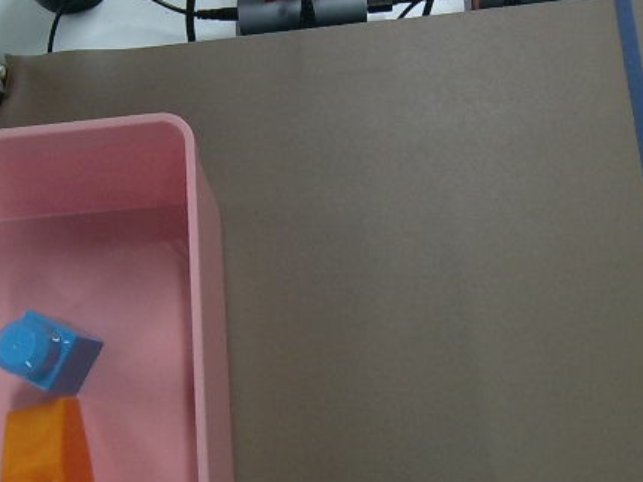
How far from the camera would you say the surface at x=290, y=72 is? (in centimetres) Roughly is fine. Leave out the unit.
42
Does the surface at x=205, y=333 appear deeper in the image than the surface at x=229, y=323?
no
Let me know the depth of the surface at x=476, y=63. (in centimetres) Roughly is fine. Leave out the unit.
41
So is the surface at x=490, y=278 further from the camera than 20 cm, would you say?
yes
